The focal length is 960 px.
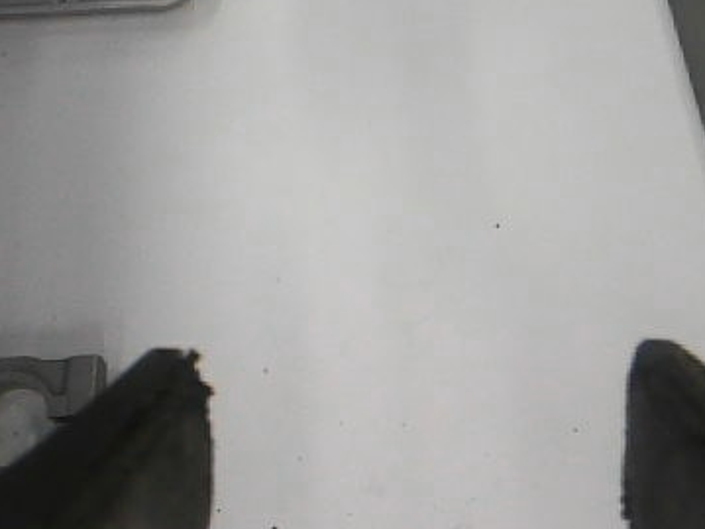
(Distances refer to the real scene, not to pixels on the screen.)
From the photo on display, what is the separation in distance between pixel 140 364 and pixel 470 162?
0.792ft

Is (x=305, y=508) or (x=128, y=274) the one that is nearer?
(x=305, y=508)

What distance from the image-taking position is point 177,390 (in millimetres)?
109

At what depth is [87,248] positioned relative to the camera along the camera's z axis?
13.07 inches

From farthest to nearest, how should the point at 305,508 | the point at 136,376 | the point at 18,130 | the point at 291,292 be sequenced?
1. the point at 18,130
2. the point at 291,292
3. the point at 305,508
4. the point at 136,376

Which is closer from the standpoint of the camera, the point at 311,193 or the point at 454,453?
the point at 454,453

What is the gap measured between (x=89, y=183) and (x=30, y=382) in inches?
2.90

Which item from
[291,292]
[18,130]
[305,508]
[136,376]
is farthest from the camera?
[18,130]

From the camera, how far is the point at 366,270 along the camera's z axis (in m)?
0.328

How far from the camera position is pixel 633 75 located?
1.161 ft

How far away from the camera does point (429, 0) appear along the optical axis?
368 mm

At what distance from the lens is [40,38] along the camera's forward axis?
362 mm

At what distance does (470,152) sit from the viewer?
0.344m

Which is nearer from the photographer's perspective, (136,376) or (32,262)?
(136,376)

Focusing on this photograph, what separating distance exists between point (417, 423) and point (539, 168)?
10.1 centimetres

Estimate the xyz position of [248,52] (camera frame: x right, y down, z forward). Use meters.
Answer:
(-0.039, -0.080, 0.360)

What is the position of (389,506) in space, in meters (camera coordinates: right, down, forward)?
(0.012, 0.073, 0.301)

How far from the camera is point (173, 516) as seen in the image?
0.106 meters

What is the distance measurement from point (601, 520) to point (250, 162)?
0.545 ft

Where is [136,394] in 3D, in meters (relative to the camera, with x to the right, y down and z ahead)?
(-0.023, 0.014, 0.106)

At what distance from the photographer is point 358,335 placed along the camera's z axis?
32.0 centimetres

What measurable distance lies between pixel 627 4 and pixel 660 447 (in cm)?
29.7

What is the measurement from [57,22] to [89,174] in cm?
6.6
